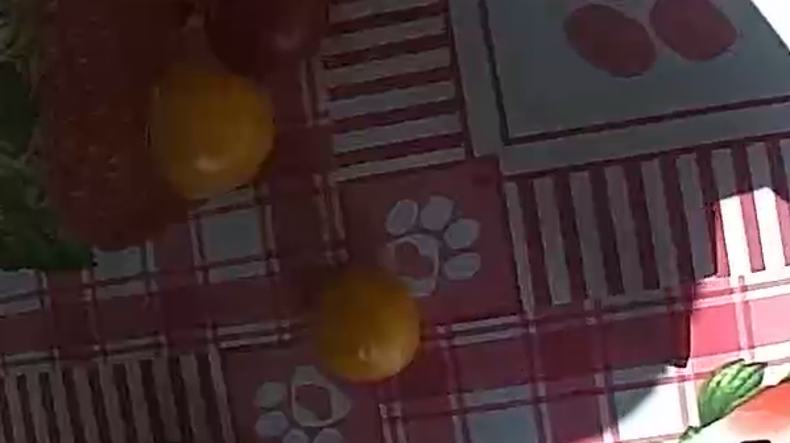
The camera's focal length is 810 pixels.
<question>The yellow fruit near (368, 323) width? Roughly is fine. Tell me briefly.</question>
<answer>Around 2 cm, I'd say.</answer>
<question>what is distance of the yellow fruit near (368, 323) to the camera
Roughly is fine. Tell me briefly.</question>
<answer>Close to 13 cm.</answer>
